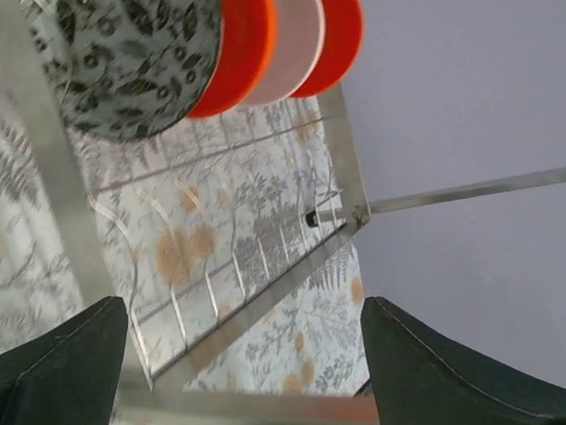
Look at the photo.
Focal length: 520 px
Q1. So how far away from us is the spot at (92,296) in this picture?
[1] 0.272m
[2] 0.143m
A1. [1] 0.272m

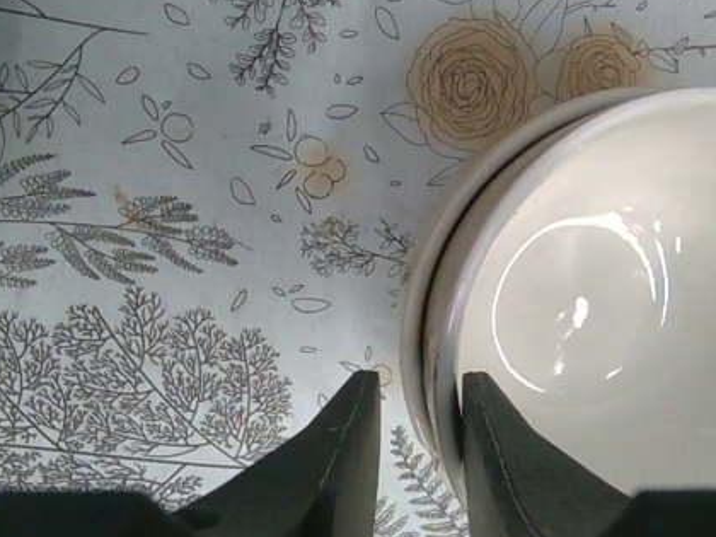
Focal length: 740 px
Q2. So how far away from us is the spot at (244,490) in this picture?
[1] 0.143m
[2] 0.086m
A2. [2] 0.086m

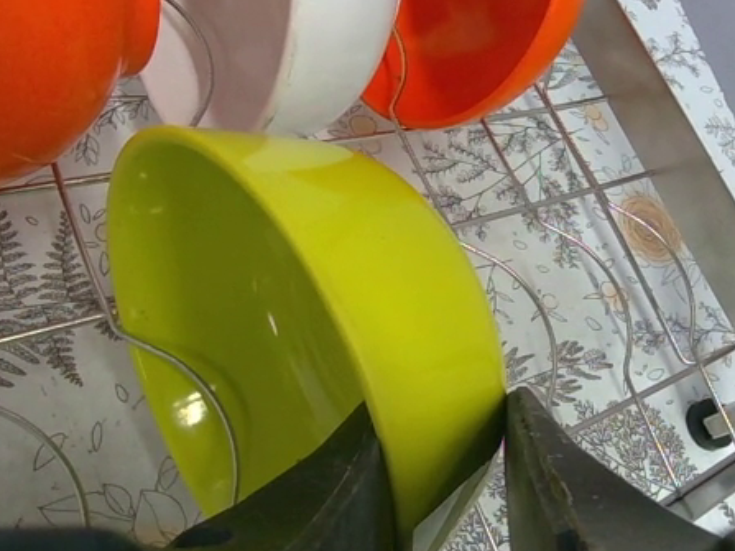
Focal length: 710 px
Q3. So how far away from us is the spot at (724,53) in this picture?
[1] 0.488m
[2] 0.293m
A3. [1] 0.488m

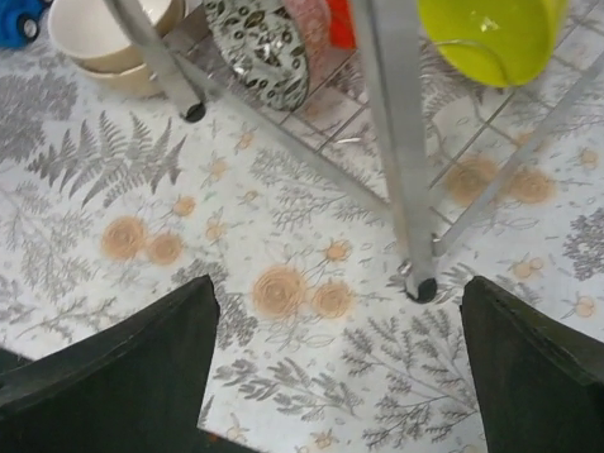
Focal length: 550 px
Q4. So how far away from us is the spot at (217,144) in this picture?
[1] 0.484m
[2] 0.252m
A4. [1] 0.484m

